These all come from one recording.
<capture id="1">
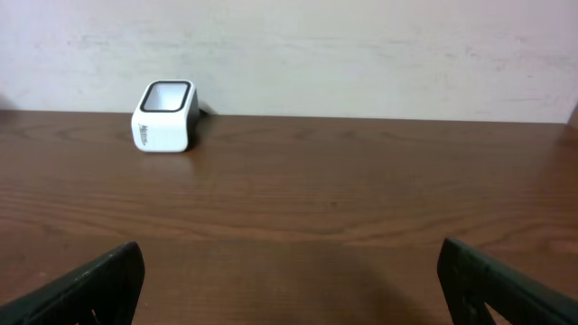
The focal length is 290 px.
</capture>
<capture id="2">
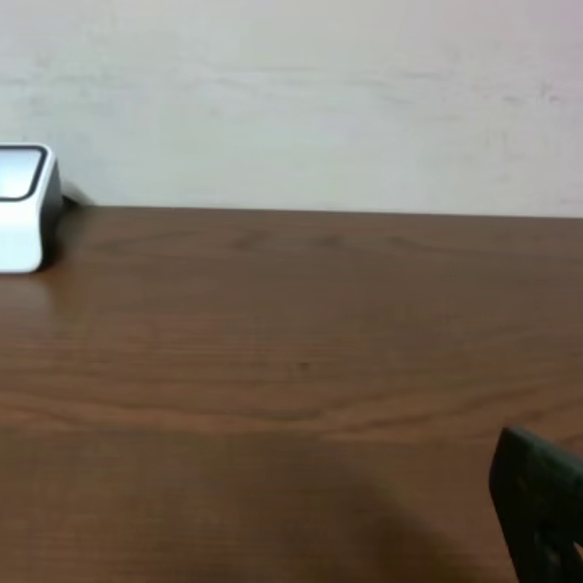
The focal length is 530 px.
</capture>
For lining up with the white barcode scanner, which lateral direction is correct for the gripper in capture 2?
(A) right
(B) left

B

